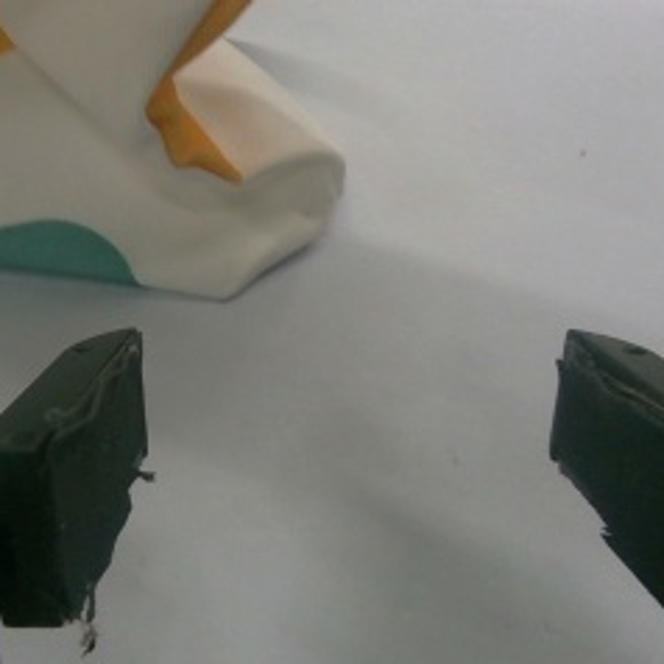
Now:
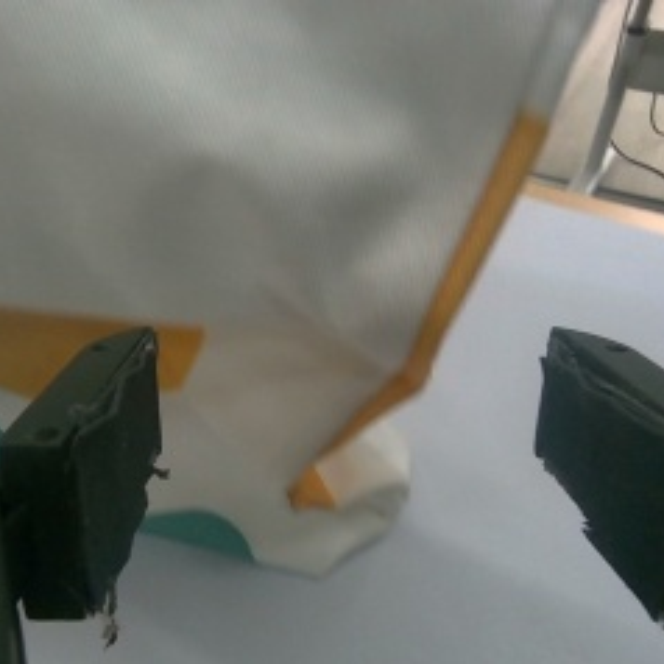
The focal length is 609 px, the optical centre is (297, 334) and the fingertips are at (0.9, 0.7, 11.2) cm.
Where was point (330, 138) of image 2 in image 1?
out of view
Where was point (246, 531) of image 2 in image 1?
[120, 242]
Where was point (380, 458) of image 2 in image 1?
[299, 130]
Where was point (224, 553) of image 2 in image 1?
[94, 280]
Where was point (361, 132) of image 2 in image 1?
out of view
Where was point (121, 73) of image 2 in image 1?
out of view
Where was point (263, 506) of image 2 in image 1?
[137, 202]
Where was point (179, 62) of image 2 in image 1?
out of view
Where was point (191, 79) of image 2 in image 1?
out of view
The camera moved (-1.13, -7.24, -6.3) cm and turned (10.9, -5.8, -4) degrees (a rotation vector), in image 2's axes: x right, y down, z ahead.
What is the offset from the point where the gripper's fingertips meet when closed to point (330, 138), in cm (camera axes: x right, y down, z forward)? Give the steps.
Match in image 1: out of view, so can't triangulate
Estimated depth ≈ 12.5 cm
Right of the camera = (x − centre x) × depth / focal length = (330 − 297) × 12.5 / 609 = 0.7 cm
Down from the camera = (y − centre y) × depth / focal length = (138 − 334) × 12.5 / 609 = -4.0 cm
From the fingertips = (right, down, depth) − fingertips = (0.7, -4.0, 12.5) − (0.9, 0.7, 11.2) = (-0.2, -4.7, 1.3) cm
Is that point where the fingertips would close? no
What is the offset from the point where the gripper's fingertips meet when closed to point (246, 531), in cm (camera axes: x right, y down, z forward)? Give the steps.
Match in image 1: (120, 242)
Lens distortion: small
With the camera's turn undone = (120, 242) rotated by (-10.9, 5.8, 4) degrees = (190, 350)
Disparity in y = 350 − 531 = -181 px
Pixels from centre = 350 − 334 = 16 px
Depth = (focal length × move down − pixels from centre × move ahead) / disparity = (609 × (-7.24) − 16 × (-6.3)) / (-181) = (-4409.16 − (-100.8)) / (-181) = -4308.36 / (-181) = 23.8 cm
Right of the camera = (x − centre x) × depth / focal length = (246 − 297) × 23.8 / 609 = -2.0 cm
Down from the camera = (y − centre y) × depth / focal length = (531 − 334) × 23.8 / 609 = 7.7 cm
From the fingertips = (right, down, depth) − fingertips = (-2.0, 7.7, 23.8) − (0.9, 0.7, 11.2) = (-2.9, 7.0, 12.6) cm
Is that point where the fingertips would close? no
